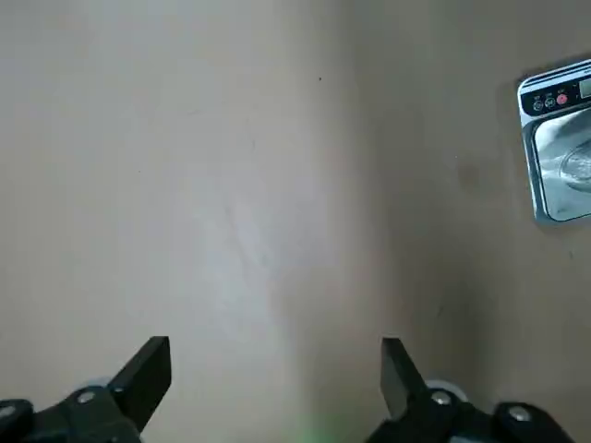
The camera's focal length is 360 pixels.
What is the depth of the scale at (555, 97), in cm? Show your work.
Actual size ≈ 20.0 cm
Edge pixels: (554, 70), (554, 222)
Apparent size = 222 − 70 = 152 px
Depth = focal length × actual size ÷ apparent size = 360 × 20.0 ÷ 152 = 47.4 cm
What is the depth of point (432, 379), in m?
0.586
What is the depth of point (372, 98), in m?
0.495
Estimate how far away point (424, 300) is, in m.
0.558
